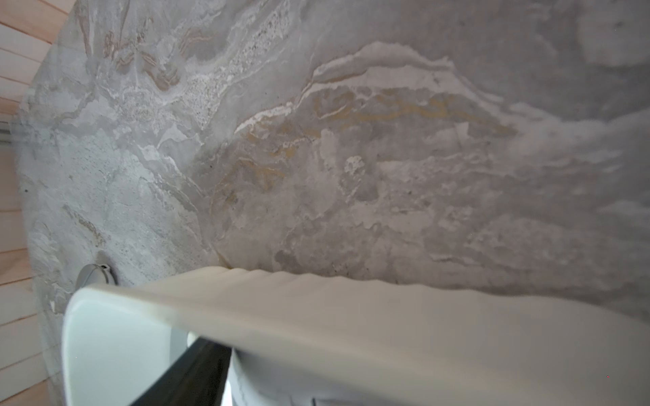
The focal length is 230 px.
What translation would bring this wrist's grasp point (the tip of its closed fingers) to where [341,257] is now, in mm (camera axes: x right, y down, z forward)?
(14, -24, 16)

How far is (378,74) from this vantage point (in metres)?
0.099

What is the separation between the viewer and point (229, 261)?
0.498 feet

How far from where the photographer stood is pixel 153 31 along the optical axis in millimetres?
180

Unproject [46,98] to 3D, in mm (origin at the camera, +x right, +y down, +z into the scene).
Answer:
(-383, -137, 327)

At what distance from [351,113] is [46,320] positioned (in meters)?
0.602

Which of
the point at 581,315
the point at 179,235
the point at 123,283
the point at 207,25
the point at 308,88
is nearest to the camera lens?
the point at 581,315

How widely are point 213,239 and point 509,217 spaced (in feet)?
0.525

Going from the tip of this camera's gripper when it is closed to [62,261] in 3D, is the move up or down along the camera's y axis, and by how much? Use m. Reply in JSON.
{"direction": "down", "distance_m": 0.034}

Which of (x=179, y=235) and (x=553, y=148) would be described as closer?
(x=553, y=148)

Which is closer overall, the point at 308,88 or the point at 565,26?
the point at 565,26

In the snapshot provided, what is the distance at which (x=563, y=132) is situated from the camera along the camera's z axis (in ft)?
0.234

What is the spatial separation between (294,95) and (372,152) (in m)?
0.052

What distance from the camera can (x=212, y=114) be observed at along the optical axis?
0.501ft

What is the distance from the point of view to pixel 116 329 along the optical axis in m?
0.112

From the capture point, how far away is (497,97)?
79 mm

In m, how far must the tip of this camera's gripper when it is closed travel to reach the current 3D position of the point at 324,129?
0.085

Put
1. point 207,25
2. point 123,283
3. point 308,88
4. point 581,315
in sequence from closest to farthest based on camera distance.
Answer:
point 581,315 → point 308,88 → point 207,25 → point 123,283

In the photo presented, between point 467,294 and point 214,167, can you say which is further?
point 214,167

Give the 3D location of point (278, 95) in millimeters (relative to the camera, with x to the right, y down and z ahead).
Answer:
(-19, -54, 125)

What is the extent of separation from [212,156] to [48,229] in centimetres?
41.3

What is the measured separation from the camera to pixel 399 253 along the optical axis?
0.097 m

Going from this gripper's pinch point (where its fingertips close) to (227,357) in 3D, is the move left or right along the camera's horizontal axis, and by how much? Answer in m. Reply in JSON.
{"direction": "left", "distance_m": 0.033}

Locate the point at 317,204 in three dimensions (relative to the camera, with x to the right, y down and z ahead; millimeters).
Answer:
(3, 2, 116)

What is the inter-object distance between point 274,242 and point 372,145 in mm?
73

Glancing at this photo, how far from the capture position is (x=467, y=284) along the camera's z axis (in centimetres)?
8.6

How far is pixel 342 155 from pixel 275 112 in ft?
0.154
